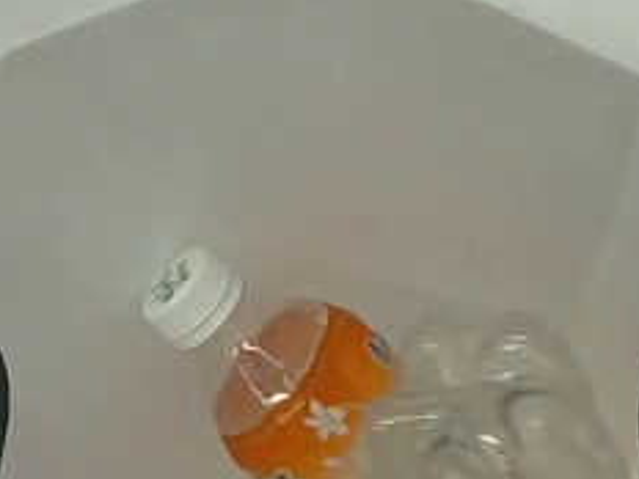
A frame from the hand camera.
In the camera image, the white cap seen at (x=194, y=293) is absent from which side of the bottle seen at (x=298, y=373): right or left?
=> Right.
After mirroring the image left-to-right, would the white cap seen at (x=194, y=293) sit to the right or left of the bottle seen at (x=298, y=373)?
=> Right.
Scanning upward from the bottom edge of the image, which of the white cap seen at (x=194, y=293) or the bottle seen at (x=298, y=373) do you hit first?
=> The bottle.
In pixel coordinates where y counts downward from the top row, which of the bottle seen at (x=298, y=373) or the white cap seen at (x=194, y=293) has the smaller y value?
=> The white cap.
